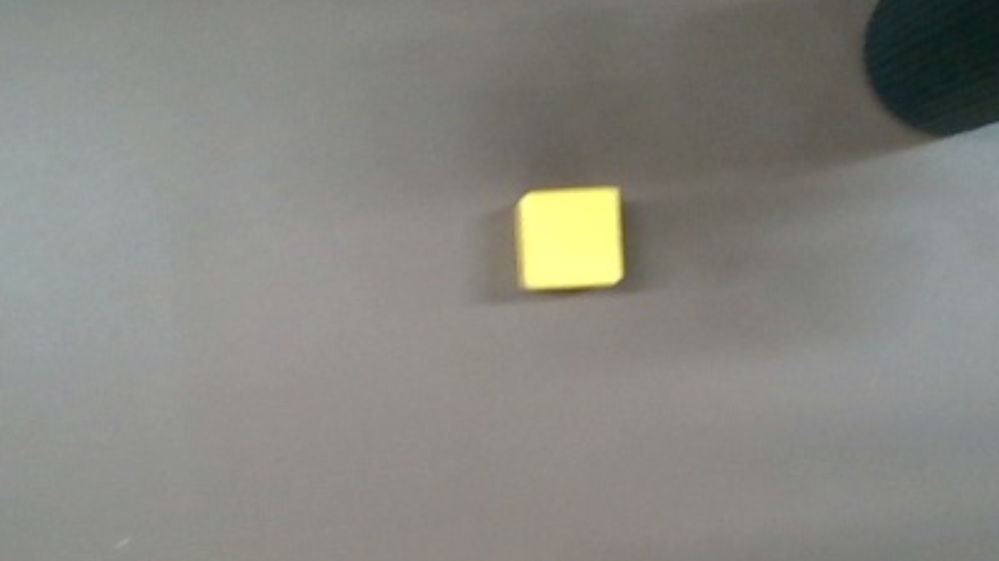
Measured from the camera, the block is 50.0 centimetres away.
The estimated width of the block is 5.7 centimetres.
